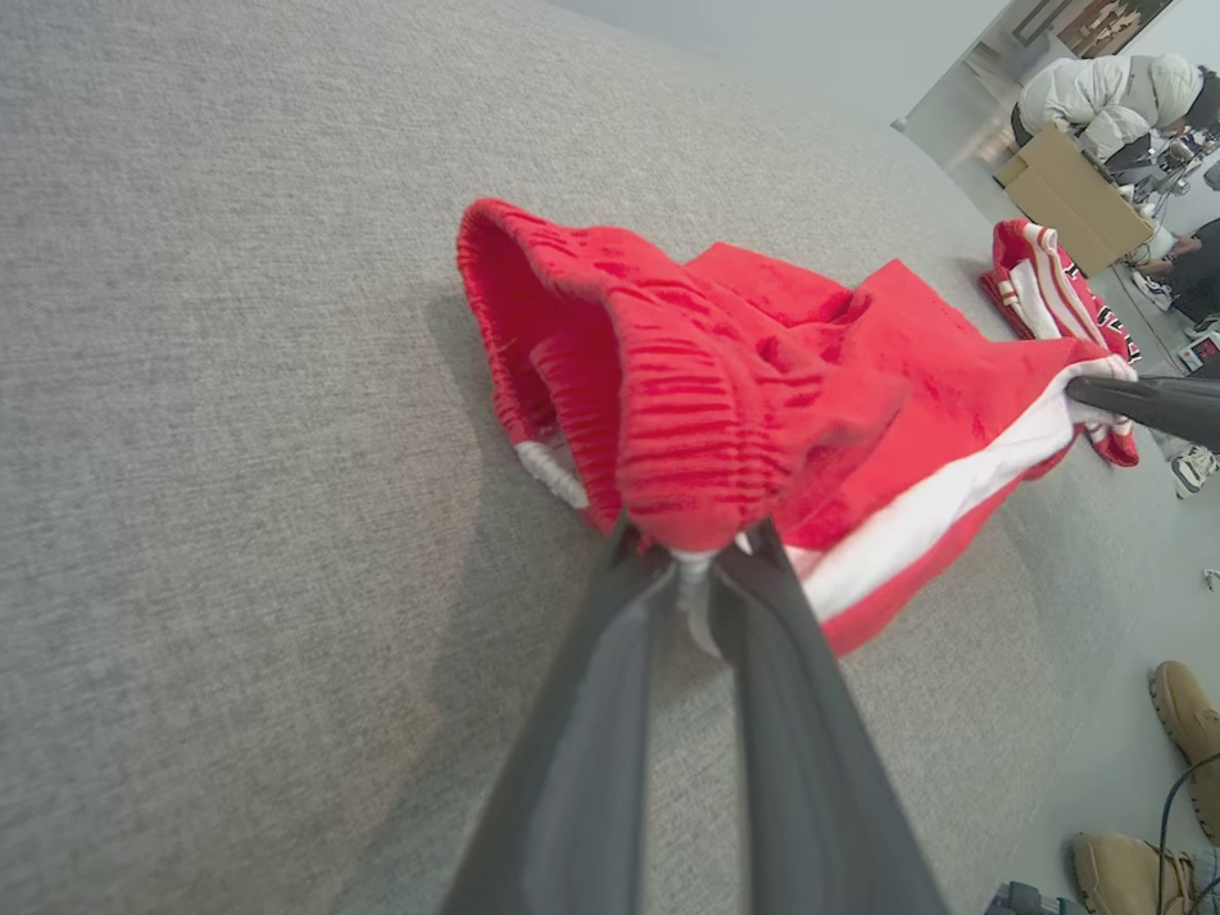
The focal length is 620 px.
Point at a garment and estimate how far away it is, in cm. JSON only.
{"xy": [1115, 94], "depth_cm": 256.8}
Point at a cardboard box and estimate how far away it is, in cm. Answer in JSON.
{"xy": [1059, 188], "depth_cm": 247.1}
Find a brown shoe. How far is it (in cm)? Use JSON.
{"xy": [1115, 864], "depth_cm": 66.7}
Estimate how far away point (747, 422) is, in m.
0.088
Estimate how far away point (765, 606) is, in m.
0.073
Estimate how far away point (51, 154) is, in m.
0.137
